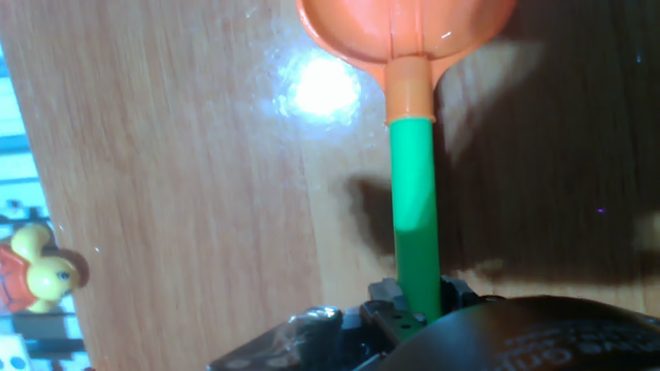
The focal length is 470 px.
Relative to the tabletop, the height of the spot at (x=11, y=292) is 30 mm.
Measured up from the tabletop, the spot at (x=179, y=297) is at 0 mm.
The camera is 256 mm above the tabletop.
